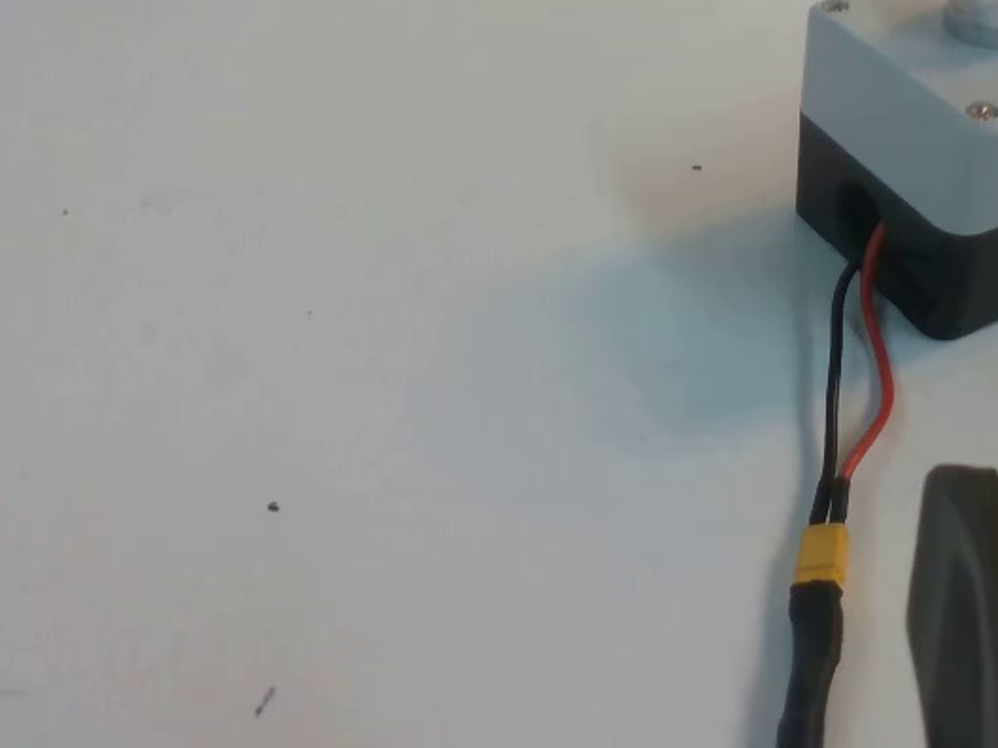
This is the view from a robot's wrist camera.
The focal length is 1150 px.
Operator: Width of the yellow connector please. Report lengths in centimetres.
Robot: 1.0 centimetres
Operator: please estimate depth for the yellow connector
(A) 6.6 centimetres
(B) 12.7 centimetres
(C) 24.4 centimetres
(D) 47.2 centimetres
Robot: C
